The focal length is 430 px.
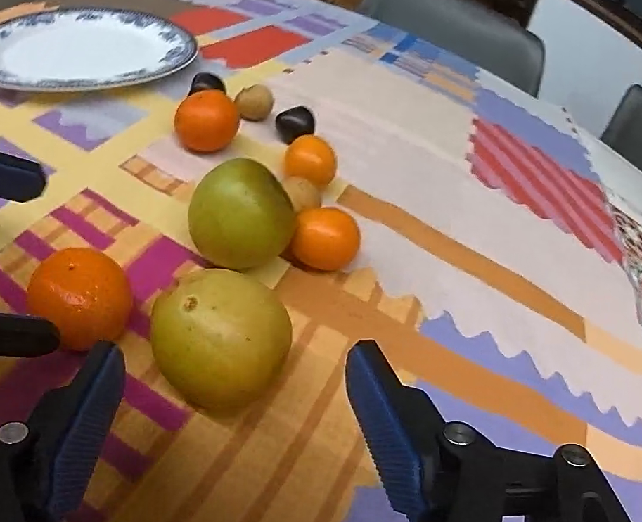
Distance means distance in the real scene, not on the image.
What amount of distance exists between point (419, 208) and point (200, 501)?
0.732 feet

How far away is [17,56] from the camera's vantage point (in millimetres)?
278

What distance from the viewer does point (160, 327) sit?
5.14 inches

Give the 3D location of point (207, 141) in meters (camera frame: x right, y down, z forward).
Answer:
(-0.066, -0.071, 0.243)

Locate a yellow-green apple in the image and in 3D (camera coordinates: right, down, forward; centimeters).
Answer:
(220, 339), at (-3.0, 2.4, 12.6)

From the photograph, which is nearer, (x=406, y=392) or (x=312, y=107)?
(x=406, y=392)

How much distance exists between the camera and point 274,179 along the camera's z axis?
18.6cm

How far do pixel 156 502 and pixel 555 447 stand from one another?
18.7 centimetres

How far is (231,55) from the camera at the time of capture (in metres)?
0.384

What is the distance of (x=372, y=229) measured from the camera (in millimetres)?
254

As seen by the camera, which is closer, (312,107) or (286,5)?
(312,107)

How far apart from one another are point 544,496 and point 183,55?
0.377 meters

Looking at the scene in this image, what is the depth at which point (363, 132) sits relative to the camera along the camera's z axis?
1.112ft

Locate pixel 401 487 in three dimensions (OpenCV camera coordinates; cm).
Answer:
(1.8, 4.7, 8.1)

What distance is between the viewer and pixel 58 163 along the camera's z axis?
0.696 feet

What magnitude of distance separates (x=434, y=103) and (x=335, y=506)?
0.419m

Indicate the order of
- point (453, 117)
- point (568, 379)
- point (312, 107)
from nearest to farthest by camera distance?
point (568, 379) → point (312, 107) → point (453, 117)

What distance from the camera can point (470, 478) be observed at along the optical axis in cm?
7.1
